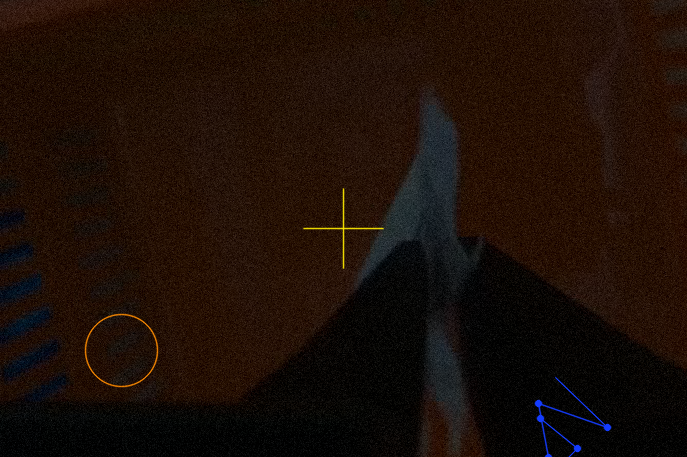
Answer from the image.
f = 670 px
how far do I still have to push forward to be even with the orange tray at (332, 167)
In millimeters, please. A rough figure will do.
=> Around 47 millimetres forward.
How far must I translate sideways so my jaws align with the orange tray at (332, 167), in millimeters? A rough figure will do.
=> Around 20 millimetres to the left.
